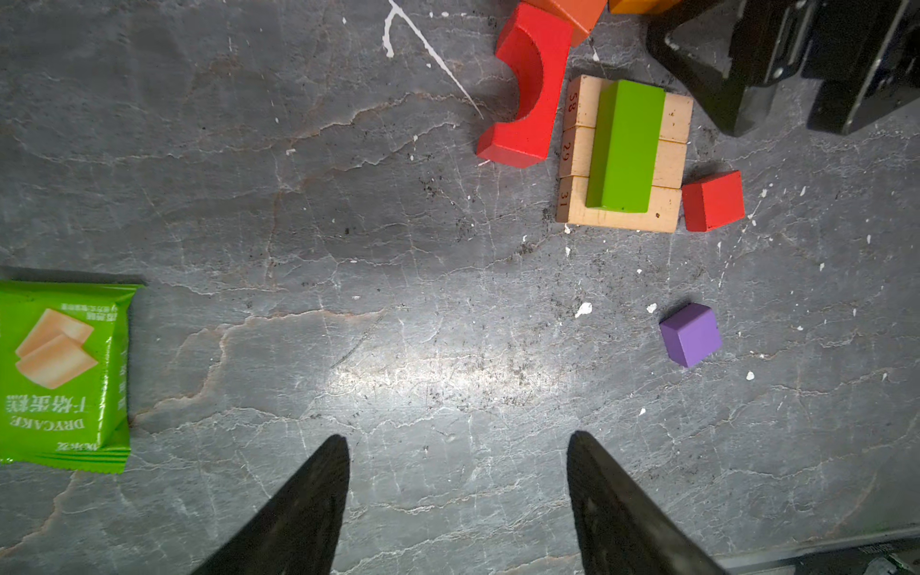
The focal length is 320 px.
Would the green block @ (630, 109) have a bigger row number than the red-orange block @ (714, 198) in an image array where row 0 is the top?
no
If the gripper ignored the item closer to the image's top edge, which of the green block @ (630, 109) or the purple cube @ (688, 330) would it pick?
the purple cube
